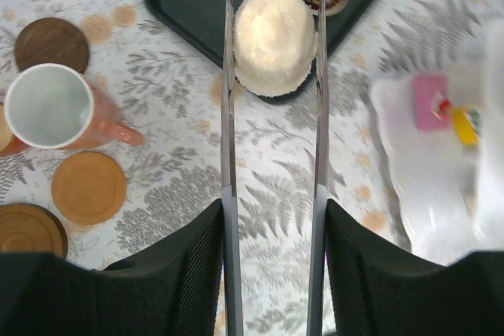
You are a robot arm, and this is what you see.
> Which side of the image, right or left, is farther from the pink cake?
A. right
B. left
B
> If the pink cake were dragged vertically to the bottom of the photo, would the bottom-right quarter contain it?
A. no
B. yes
B
